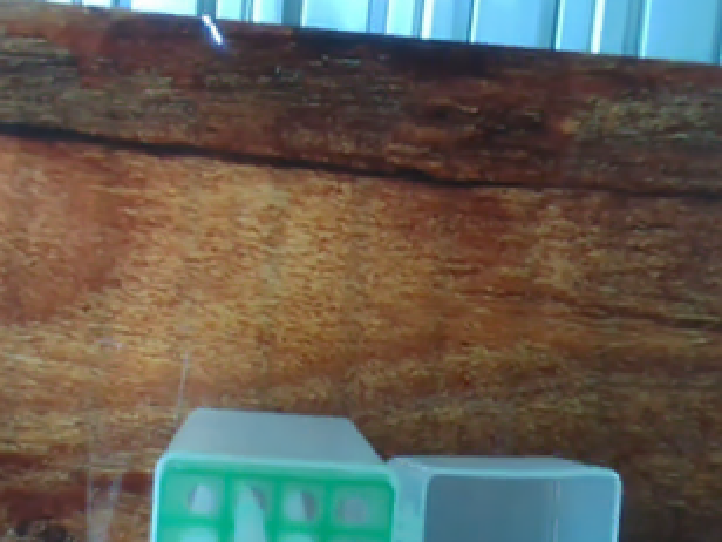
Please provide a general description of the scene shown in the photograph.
The photograph shows a brown, wood-grained surface with a dark line running across its upper part. Two pale containers stand side by side at the bottom edge, the left one fitted with a green grid of openings. A pale, ridged surface is visible along the top edge.

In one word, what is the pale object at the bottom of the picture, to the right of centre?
Container

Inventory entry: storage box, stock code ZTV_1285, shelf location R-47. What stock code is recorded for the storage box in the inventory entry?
The recorded stock code is ZTV_1285.

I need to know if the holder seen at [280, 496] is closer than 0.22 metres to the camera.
No.

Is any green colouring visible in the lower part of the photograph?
Yes, green is visible.

